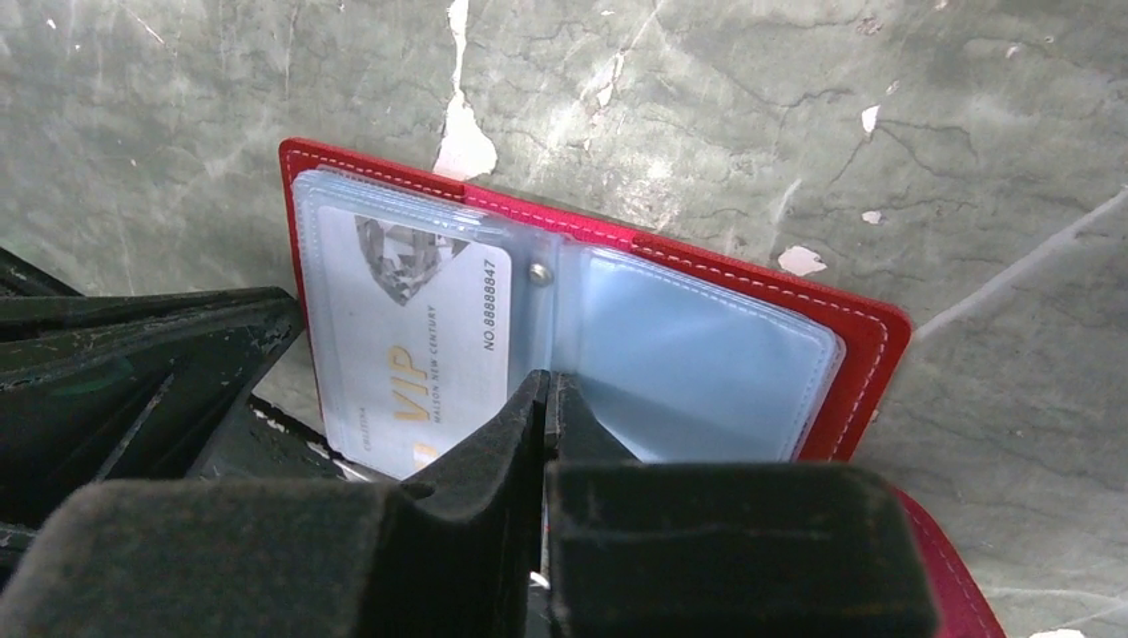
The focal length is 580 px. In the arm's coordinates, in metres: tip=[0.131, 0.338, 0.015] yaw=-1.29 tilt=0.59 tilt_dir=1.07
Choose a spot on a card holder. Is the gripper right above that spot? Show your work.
Card holder: at (459, 298)
Going straight down, the gripper lands at: (564, 375)
Gap right in the picture ≈ -0.022 m
Gap up in the picture ≈ 0.023 m
Picture right, in the arm's axes = (cos(yaw), sin(yaw)) = (cos(-1.29), sin(-1.29)) = (0.277, -0.961)
Picture up, in the arm's axes = (-sin(yaw), cos(yaw)) = (0.961, 0.277)
Move = gap right × picture right + gap up × picture up = -0.022 × (0.277, -0.961) + 0.023 × (0.961, 0.277) = (0.016, 0.028) m
Target = tip + move = (0.131, 0.338) + (0.016, 0.028) = (0.147, 0.366) m
Distance to move = √(0.016² + 0.028²) = 0.032 m
Lined up (within 0.02 m)? 0.032 ≥ 0.02, so no
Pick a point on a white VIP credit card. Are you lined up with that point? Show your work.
White VIP credit card: at (413, 324)
Going straight down, the gripper lands at: (564, 375)
Gap right in the picture ≈ -0.038 m
Gap up in the picture ≈ 0.013 m
Picture right, in the arm's axes = (cos(yaw), sin(yaw)) = (cos(-1.29), sin(-1.29)) = (0.277, -0.961)
Picture up, in the arm's axes = (-sin(yaw), cos(yaw)) = (0.961, 0.277)
Move = gap right × picture right + gap up × picture up = -0.038 × (0.277, -0.961) + 0.013 × (0.961, 0.277) = (0.002, 0.040) m
Target = tip + move = (0.131, 0.338) + (0.002, 0.040) = (0.133, 0.378) m
Distance to move = √(0.002² + 0.040²) = 0.040 m
Lined up (within 0.02 m)? 0.040 ≥ 0.02, so no
